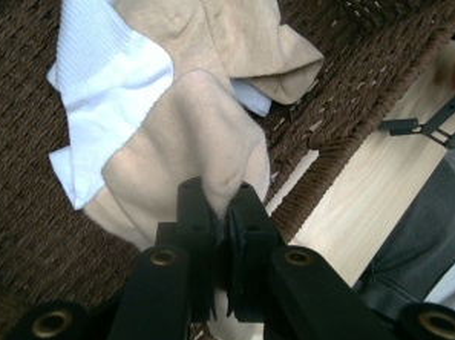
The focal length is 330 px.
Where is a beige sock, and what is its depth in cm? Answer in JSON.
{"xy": [267, 55], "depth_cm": 26.1}
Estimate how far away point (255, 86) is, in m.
0.279
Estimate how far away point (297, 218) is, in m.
0.189
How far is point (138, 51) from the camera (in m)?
0.249
